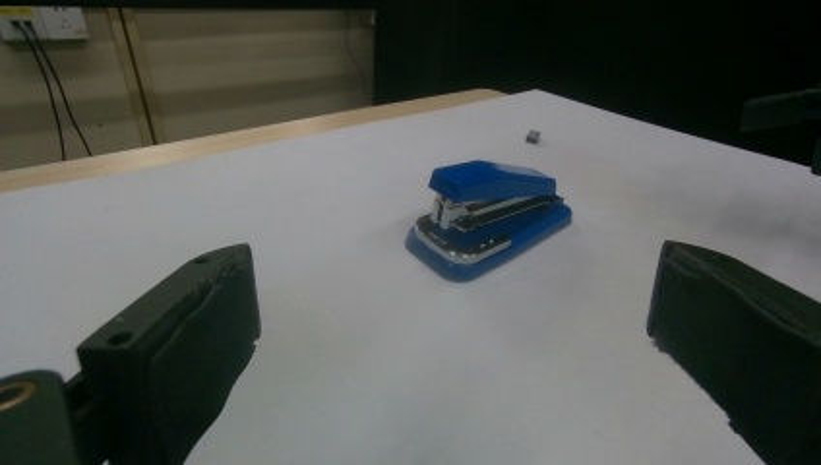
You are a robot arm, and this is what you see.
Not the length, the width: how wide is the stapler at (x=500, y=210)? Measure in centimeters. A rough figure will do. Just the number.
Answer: 7
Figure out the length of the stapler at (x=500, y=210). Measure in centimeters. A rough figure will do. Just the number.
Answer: 11
